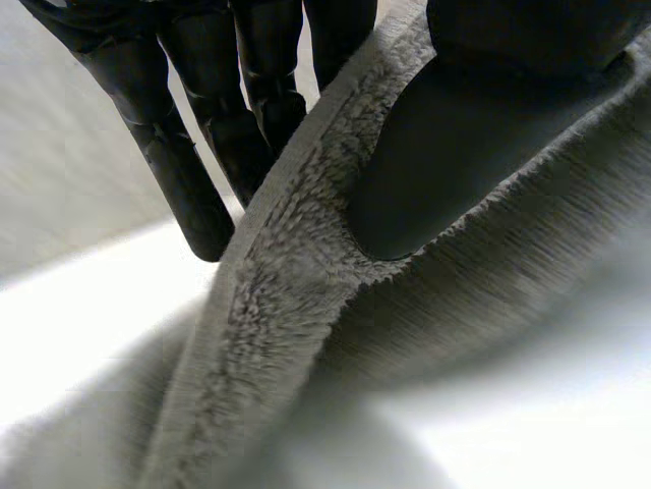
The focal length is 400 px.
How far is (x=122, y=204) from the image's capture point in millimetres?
577

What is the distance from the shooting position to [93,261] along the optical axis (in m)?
0.510

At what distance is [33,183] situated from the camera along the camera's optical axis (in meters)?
0.513

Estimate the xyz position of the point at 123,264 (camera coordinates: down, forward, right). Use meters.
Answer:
(0.019, 0.460, -0.235)

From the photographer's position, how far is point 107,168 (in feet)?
1.832

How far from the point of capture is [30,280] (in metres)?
0.497

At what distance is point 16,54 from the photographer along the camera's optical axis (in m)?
0.483

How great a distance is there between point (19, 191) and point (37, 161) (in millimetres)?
43

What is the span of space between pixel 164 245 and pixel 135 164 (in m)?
0.163

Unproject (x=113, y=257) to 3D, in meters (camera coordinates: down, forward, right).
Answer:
(0.012, 0.500, -0.268)

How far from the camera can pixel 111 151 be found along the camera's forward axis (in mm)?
557

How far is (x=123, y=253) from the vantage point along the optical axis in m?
0.508

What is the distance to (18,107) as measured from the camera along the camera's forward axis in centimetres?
49.2

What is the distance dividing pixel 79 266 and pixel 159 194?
0.514ft

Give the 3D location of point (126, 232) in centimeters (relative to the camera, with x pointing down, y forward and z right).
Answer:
(-2.2, 58.8, -29.6)
